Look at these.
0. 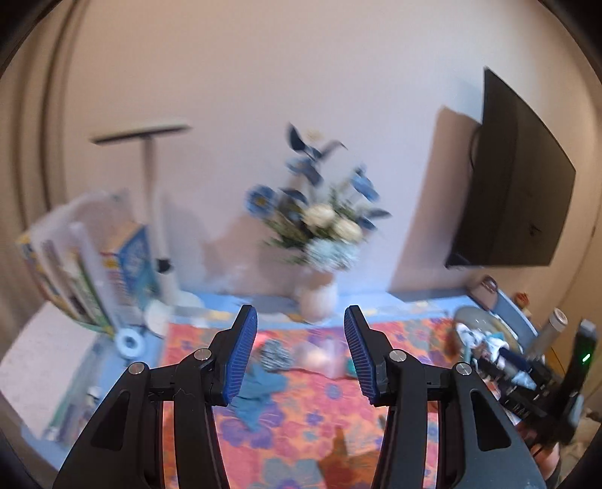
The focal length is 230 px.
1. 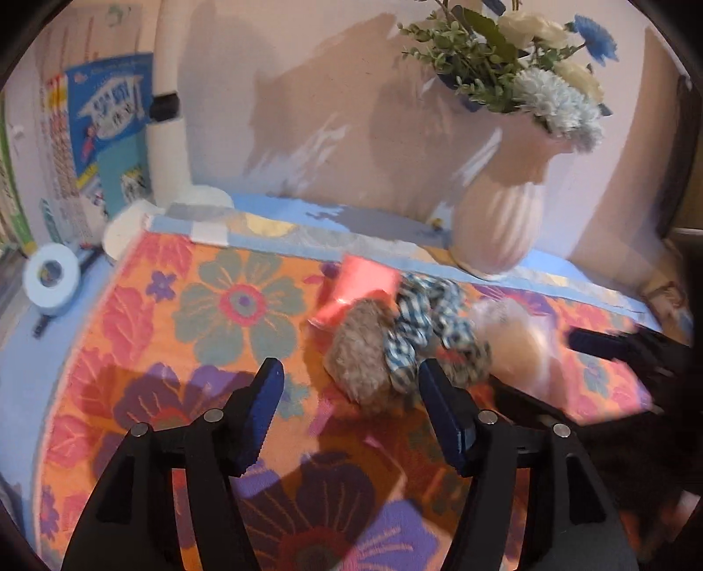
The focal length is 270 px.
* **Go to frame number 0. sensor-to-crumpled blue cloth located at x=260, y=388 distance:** 35 centimetres
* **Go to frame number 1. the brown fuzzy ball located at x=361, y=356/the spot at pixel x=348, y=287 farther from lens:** the spot at pixel x=348, y=287
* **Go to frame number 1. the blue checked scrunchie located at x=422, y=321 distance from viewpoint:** 13 centimetres
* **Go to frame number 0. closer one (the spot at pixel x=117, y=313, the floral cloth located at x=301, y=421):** the floral cloth located at x=301, y=421
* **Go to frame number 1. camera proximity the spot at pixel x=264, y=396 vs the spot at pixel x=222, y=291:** the spot at pixel x=264, y=396
